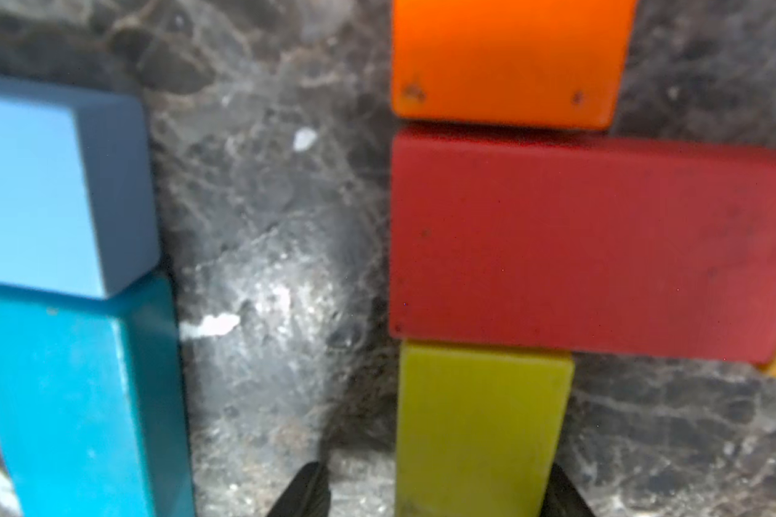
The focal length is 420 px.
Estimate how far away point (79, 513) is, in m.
0.088
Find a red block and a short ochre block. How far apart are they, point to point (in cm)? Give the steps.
Red block: at (594, 243), depth ≈ 6.0 cm
Short ochre block: at (483, 402), depth ≈ 7.3 cm
Offset in the image plane ≈ 3.0 cm
Depth offset = 7.3 - 6.0 = 1.3 cm
Total distance = sqrt(offset in the image plane^2 + depth offset^2) = sqrt(3.0^2 + 1.3^2) = 3.3 cm
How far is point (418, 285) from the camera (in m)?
0.064
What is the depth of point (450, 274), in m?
0.063
